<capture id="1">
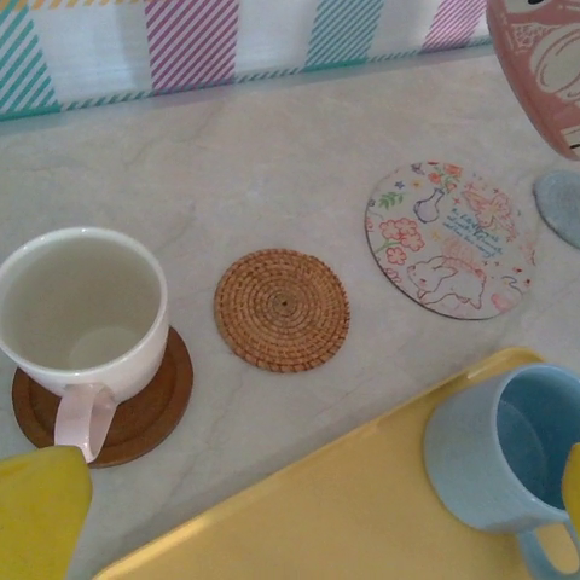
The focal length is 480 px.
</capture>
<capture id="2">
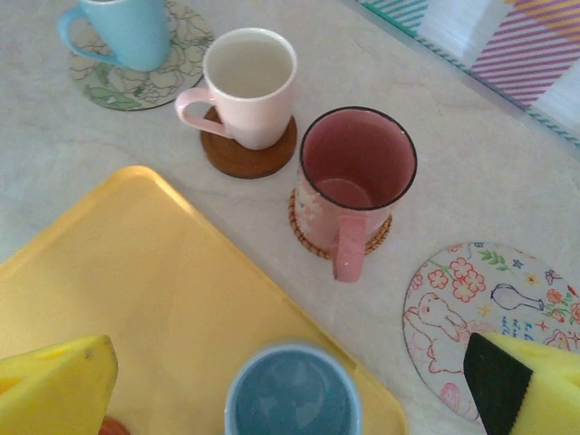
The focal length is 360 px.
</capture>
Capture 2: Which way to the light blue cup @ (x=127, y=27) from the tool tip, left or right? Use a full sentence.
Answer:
For alignment with the light blue cup @ (x=127, y=27), the direction of travel is left.
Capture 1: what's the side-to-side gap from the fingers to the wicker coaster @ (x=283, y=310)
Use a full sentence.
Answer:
The left/right displacement of the wicker coaster @ (x=283, y=310) relative to the tool tip is 0.030 metres left.
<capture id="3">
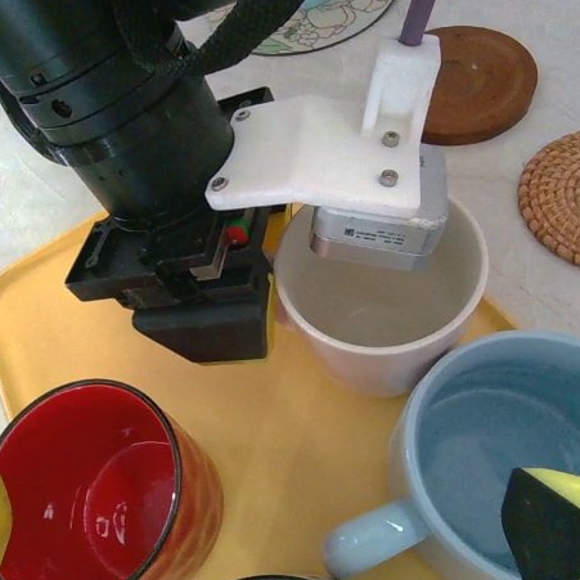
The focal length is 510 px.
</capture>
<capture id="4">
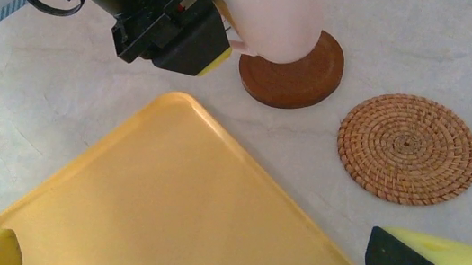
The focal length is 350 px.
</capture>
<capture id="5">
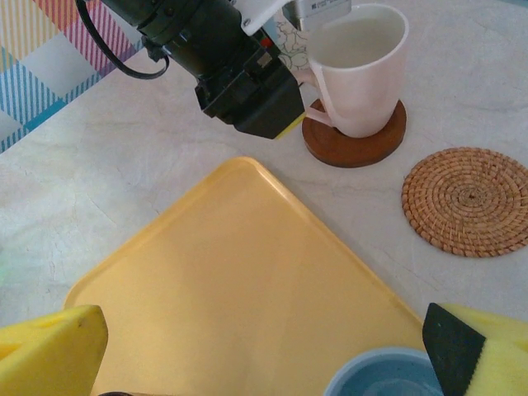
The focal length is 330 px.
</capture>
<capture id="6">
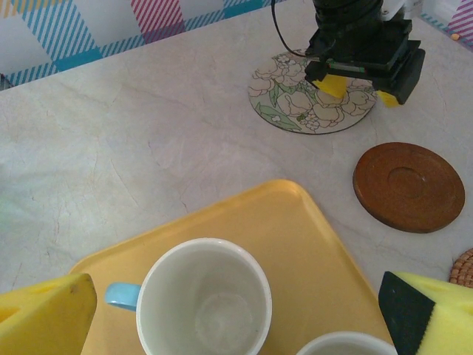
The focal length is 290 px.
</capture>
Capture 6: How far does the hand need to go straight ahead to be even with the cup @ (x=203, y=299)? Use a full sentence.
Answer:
Projected onto the approach axis, the distance from the fingertips to the cup @ (x=203, y=299) comes to 0.119 metres.
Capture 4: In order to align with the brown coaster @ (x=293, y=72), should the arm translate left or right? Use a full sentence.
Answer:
For alignment with the brown coaster @ (x=293, y=72), the direction of travel is right.
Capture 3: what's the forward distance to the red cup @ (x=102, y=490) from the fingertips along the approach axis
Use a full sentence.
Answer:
Ignoring sideways offset, the red cup @ (x=102, y=490) is ahead of the fingertips along the gripper's pointing direction by 0.133 metres.
